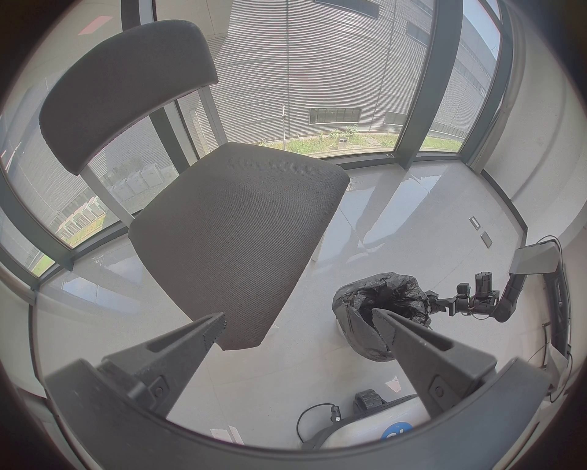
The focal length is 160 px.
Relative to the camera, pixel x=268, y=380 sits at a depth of 427 millimetres.
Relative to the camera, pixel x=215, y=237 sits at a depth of 220 millimetres.
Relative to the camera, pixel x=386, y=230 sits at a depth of 760 millimetres.
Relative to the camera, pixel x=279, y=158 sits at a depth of 325 millimetres.
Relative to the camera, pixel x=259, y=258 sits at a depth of 205 millimetres.
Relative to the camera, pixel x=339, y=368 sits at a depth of 448 millimetres.
